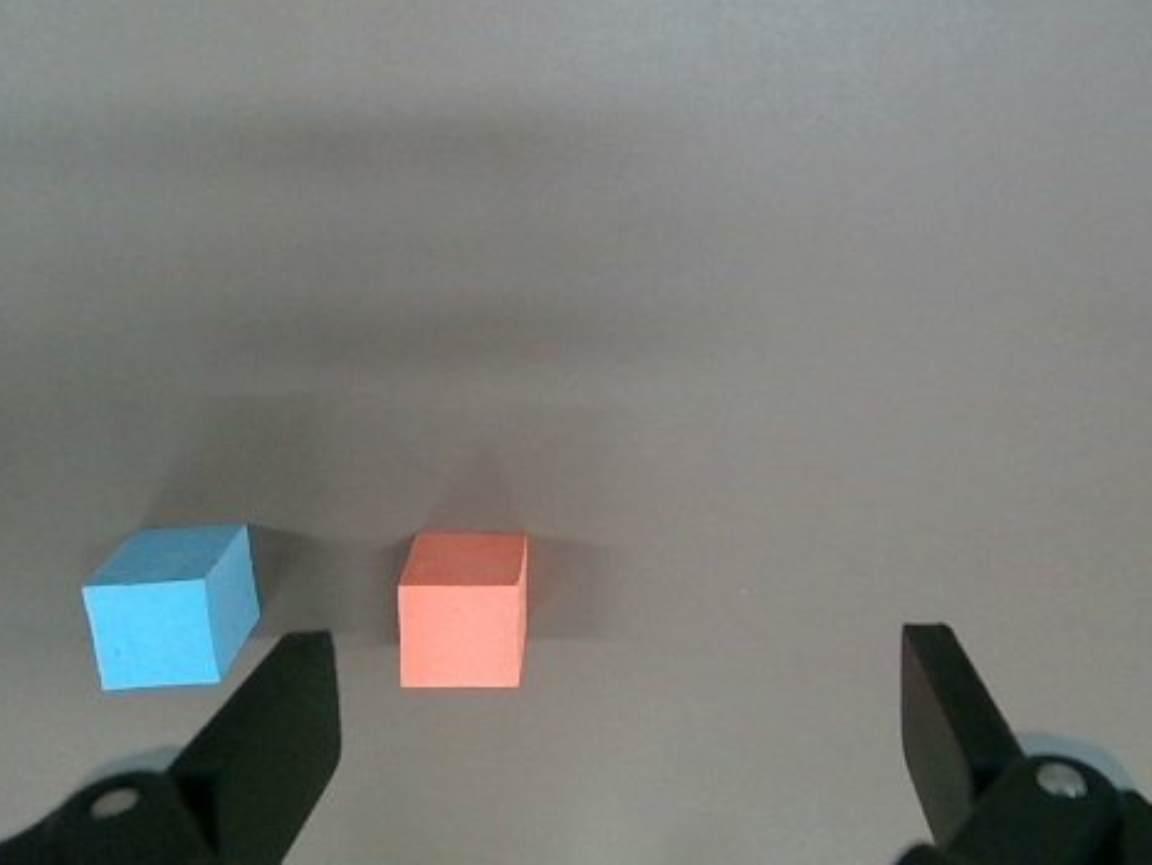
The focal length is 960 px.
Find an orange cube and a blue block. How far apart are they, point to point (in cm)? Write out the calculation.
Orange cube: pixel (465, 582), depth ≈ 49.5 cm
Blue block: pixel (174, 601), depth ≈ 47.3 cm
Gap across the image ≈ 14.1 cm
Depth gap = 49.5 − 47.3 = 2.2 cm
Total distance = √(gap across the image² + depth gap²) = √(14.1² + 2.2²) = 14.3 cm
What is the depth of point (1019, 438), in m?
0.559
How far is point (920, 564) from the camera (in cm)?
57.3
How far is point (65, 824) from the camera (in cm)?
10.0
